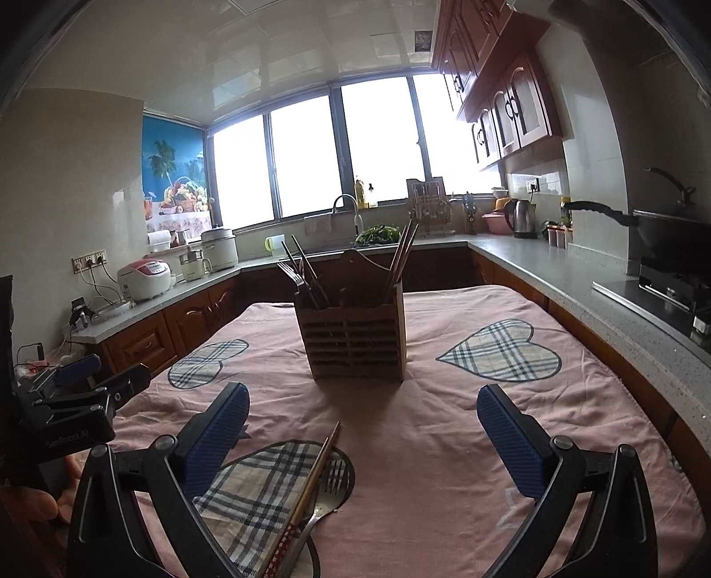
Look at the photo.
Q: Depth-wise, the spot at pixel (210, 244) or the spot at pixel (263, 133): which comes first?
(A) the spot at pixel (210, 244) (B) the spot at pixel (263, 133)
A: A
Q: Ranking the spot at pixel (261, 343) and the spot at pixel (521, 456) by distance from the camera, which comes out farther?
(A) the spot at pixel (261, 343) (B) the spot at pixel (521, 456)
A: A
Q: Is the spot at pixel (575, 235) farther from the camera than the spot at pixel (355, 434), or is it the other way around?
(A) the spot at pixel (355, 434) (B) the spot at pixel (575, 235)
A: B
